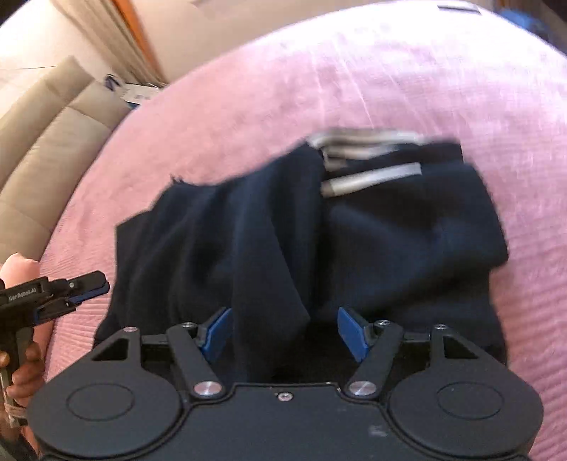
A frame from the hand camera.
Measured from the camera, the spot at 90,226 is 62.2 cm away.
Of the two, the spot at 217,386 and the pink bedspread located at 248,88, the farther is the pink bedspread located at 248,88.
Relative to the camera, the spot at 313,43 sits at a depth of 57.3 cm.
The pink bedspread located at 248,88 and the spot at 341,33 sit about 32.4 cm from each other.
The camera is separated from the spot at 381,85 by 35.2 cm.
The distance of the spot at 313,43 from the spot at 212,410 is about 80.3 cm.
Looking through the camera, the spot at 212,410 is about 4.8 cm away.
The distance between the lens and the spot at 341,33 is 54.5 cm.
